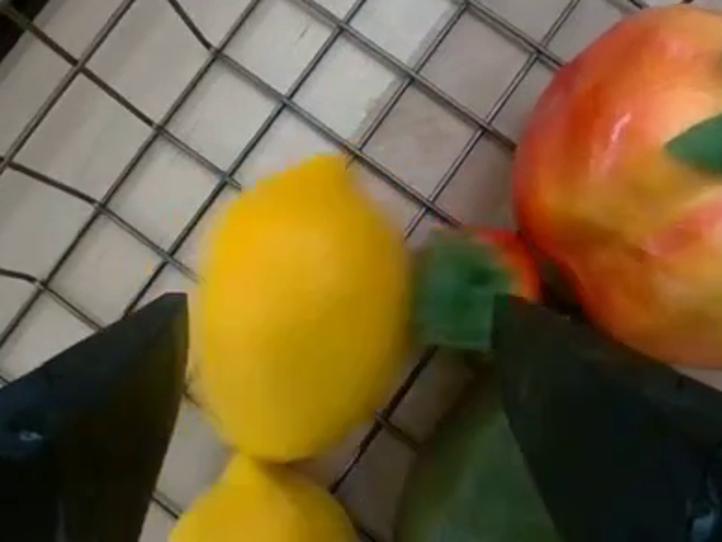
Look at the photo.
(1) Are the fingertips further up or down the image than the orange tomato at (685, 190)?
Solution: down
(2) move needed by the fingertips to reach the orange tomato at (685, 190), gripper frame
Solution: 6.2 cm right; 2.2 cm up; 0.7 cm forward
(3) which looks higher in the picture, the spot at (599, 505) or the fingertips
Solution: the fingertips
